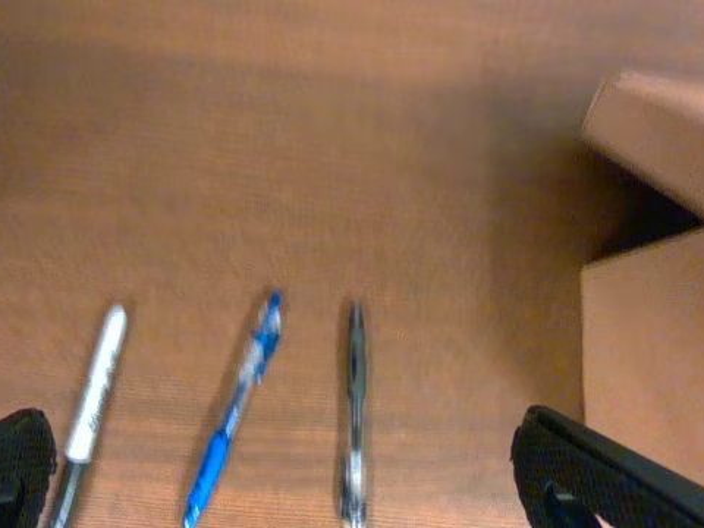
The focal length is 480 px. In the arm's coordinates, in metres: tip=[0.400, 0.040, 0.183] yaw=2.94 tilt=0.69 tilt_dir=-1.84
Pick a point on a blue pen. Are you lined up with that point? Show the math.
Blue pen: at (263, 346)
Where the gripper would land if lowered straight down: (269, 397)
Offset right in the image ≈ -0.004 m
Offset up in the image ≈ 0.030 m
Image right, in the arm's axes = (cos(yaw), sin(yaw)) = (cos(2.94), sin(2.94)) = (-0.980, 0.200)
Image up, in the arm's axes = (-sin(yaw), cos(yaw)) = (-0.200, -0.980)
Move = offset right × image right + offset up × image up = -0.004 × (-0.980, 0.200) + 0.030 × (-0.200, -0.980) = (-0.002, -0.030) m
Goal = tip + move = (0.400, 0.040) + (-0.002, -0.030) = (0.398, 0.010) m
Distance to move = √((-0.002)² + (-0.030)²) = 0.030 m
Lined up (within 0.02 m)? 0.030 ≥ 0.02, so no
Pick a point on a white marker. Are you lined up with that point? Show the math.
White marker: at (82, 437)
Where the gripper would land if lowered straight down: (269, 397)
Offset right in the image ≈ -0.103 m
Offset up in the image ≈ -0.022 m
Image right, in the arm's axes = (cos(yaw), sin(yaw)) = (cos(2.94), sin(2.94)) = (-0.980, 0.200)
Image up, in the arm's axes = (-sin(yaw), cos(yaw)) = (-0.200, -0.980)
Move = offset right × image right + offset up × image up = -0.103 × (-0.980, 0.200) + (-0.022) × (-0.200, -0.980) = (0.105, 0.001) m
Goal = tip + move = (0.400, 0.040) + (0.105, 0.001) = (0.505, 0.041) m
Distance to move = √(0.105² + 0.001²) = 0.105 m
Lined up (within 0.02 m)? 0.105 ≥ 0.02, so no
